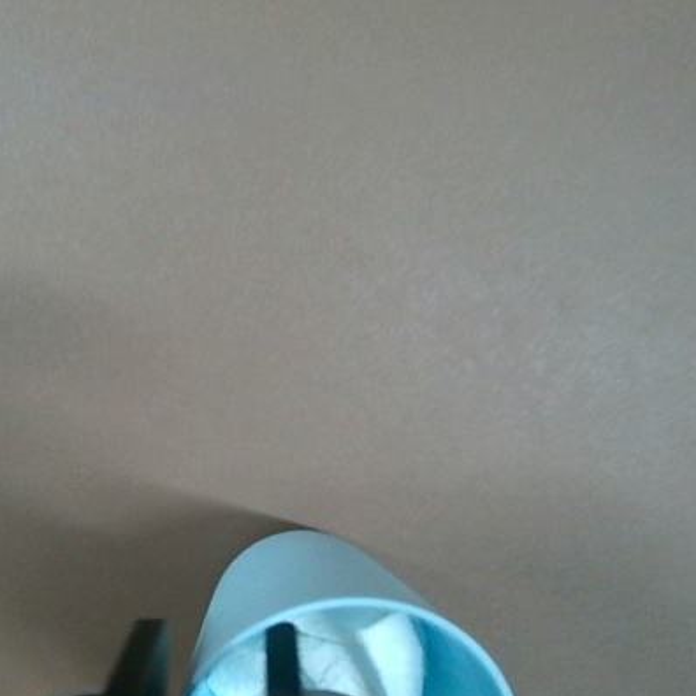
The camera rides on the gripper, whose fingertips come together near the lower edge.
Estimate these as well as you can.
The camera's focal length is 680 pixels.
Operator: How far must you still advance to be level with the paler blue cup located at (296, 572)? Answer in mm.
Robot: 8 mm
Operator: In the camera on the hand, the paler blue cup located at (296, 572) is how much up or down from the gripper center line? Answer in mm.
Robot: 26 mm up
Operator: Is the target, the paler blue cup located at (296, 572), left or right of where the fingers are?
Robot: right
